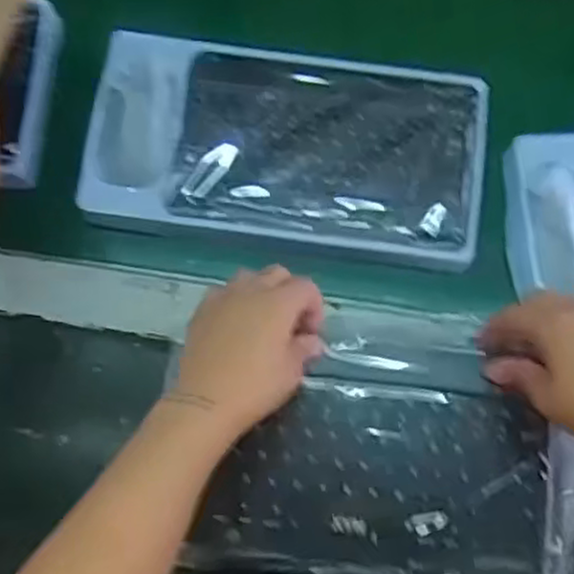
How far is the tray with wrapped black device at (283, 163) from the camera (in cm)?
62.0
